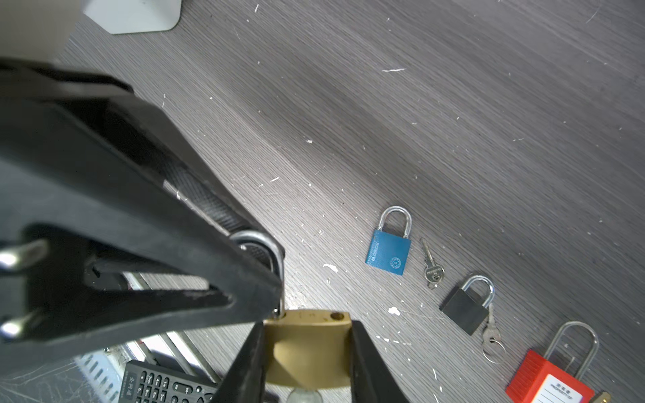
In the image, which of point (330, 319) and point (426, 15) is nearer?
point (330, 319)

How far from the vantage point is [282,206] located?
260 millimetres

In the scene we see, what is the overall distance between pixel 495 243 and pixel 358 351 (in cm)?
22.1

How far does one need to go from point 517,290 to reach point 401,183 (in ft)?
0.468

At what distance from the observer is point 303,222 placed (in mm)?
255

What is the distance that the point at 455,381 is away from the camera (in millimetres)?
218

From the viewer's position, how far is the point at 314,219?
0.253 m

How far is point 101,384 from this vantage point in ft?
0.920

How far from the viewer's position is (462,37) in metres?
0.239

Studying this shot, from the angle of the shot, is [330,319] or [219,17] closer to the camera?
[330,319]

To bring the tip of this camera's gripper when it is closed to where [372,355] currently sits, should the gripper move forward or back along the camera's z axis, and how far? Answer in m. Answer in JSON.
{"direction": "back", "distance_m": 0.023}

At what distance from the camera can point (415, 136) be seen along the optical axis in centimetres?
24.0

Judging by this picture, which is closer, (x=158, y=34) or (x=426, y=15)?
(x=426, y=15)

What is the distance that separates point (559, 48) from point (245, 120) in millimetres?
332

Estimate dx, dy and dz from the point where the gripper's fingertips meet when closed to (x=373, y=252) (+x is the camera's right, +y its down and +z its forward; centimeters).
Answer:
(6.6, -0.5, 13.3)

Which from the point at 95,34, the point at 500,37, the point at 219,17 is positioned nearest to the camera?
the point at 500,37

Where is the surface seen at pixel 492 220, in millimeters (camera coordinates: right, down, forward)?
(182, 15, 222)

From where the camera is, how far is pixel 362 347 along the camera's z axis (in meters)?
0.075

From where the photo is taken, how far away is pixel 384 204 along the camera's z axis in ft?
0.791

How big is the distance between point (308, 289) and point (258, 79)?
241mm

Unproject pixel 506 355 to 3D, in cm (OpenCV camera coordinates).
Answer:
(18.7, 13.3, 21.2)

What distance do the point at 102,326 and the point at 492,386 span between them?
30.5 cm

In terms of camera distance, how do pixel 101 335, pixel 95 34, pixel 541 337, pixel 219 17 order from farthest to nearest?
pixel 95 34 > pixel 219 17 > pixel 541 337 > pixel 101 335

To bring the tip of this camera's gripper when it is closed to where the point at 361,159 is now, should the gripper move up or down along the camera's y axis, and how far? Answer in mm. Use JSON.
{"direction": "up", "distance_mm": 97}

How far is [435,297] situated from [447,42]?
251mm

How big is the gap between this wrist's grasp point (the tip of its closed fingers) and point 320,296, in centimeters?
15.9

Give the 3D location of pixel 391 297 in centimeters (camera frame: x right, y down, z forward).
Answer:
(8.6, 9.0, 23.4)
